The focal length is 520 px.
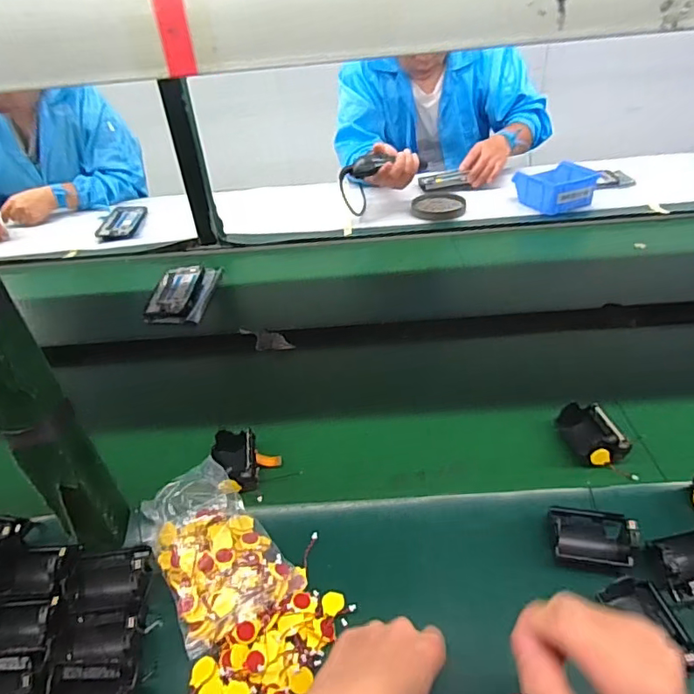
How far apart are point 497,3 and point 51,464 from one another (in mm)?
450

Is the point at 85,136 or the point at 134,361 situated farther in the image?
the point at 85,136

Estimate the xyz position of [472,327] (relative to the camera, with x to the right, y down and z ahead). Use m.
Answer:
(0.200, -0.029, 0.838)

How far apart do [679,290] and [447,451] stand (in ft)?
1.952

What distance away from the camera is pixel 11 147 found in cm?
124.2

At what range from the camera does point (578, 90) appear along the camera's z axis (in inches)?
91.97

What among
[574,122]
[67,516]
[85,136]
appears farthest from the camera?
[574,122]

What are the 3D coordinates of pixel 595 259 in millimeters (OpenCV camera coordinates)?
(444, -154, 949)

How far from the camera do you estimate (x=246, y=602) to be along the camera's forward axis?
1.473 ft

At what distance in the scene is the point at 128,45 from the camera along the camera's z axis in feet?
0.962

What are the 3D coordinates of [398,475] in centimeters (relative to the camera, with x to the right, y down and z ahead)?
(5.8, 14.8, 58.6)

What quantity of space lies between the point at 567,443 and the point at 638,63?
7.262 ft

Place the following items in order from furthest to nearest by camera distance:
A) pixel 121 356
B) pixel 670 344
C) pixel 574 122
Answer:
1. pixel 574 122
2. pixel 670 344
3. pixel 121 356

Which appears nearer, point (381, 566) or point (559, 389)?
point (381, 566)

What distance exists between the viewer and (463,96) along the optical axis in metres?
1.327

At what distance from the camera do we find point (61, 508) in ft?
1.515

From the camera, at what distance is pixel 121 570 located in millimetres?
506

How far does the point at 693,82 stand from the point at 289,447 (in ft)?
7.774

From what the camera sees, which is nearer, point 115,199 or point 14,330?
point 14,330

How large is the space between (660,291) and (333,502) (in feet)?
2.388

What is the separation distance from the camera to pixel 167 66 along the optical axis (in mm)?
300

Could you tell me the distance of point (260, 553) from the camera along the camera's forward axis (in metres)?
0.485

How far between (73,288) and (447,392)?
68.1 cm
